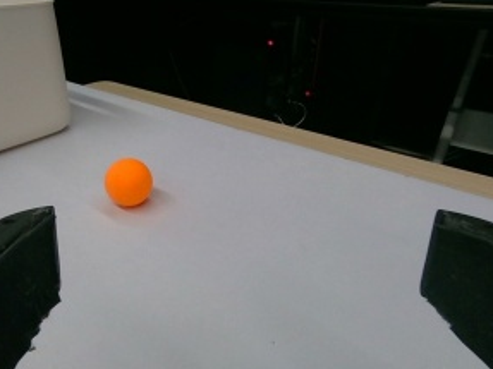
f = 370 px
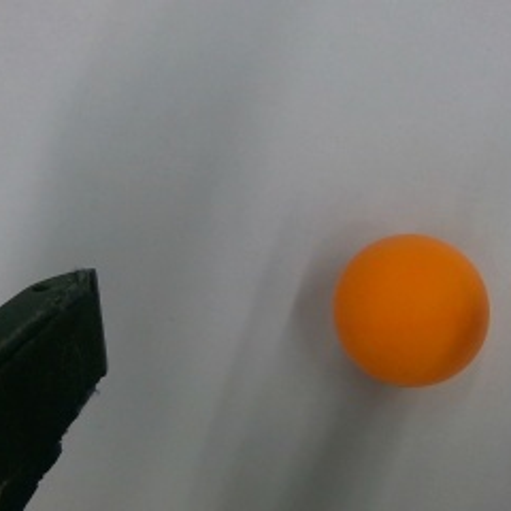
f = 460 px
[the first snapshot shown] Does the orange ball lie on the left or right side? left
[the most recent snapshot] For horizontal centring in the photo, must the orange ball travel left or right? left
